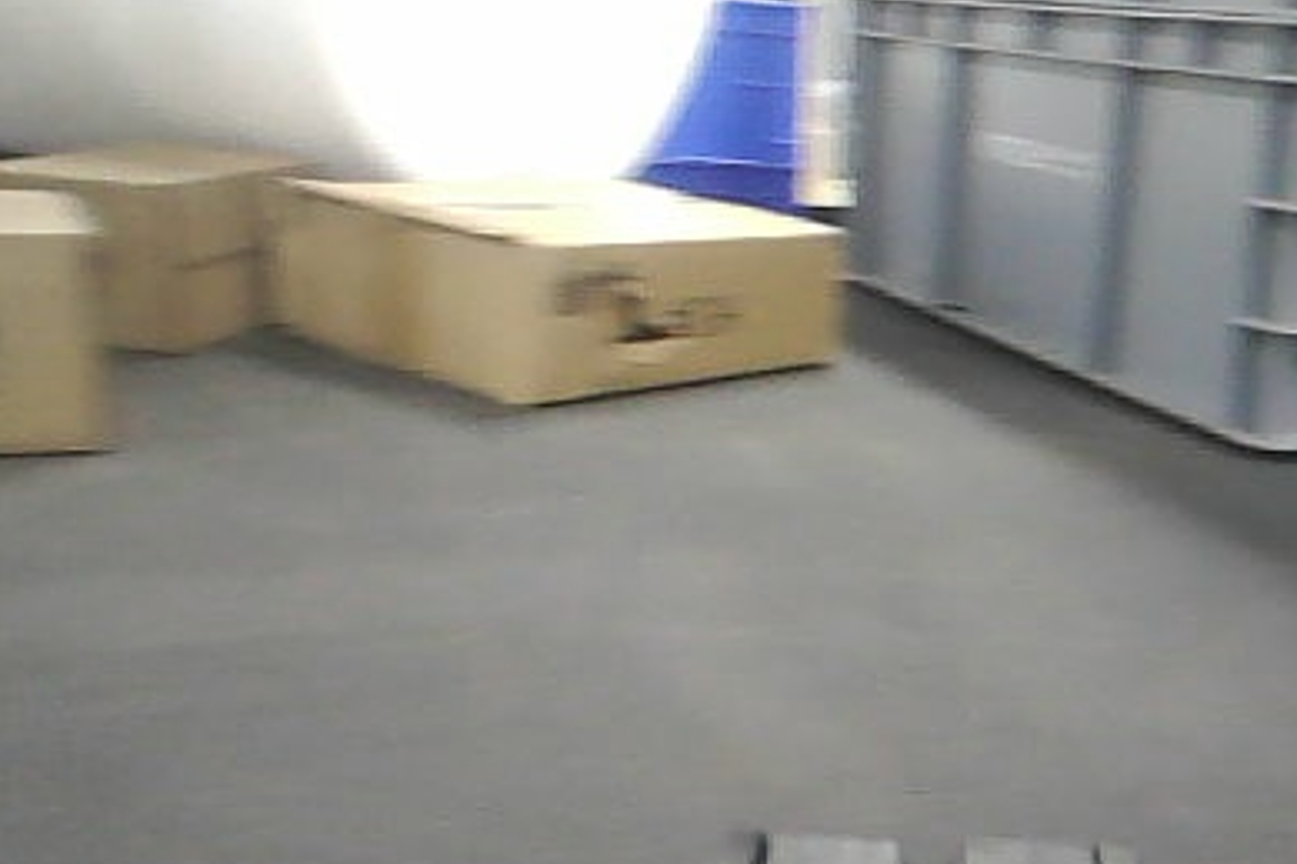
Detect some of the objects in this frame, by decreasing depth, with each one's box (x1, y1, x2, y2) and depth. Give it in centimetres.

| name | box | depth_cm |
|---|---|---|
| blue plastic object | [640, 0, 810, 210] | 147.5 |
| cardboard box | [277, 180, 844, 407] | 84.3 |

